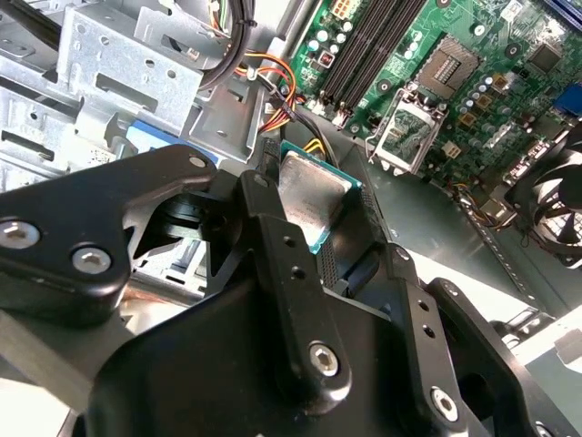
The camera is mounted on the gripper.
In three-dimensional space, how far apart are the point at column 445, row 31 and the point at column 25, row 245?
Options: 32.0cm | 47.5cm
32.0cm
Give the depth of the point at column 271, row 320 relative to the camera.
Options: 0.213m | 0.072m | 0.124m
0.072m
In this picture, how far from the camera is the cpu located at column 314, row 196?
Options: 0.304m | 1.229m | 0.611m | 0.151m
0.151m
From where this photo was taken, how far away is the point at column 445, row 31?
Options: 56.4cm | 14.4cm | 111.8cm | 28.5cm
28.5cm
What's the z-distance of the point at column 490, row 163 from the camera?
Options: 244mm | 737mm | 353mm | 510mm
353mm
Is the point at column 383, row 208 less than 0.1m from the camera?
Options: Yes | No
No
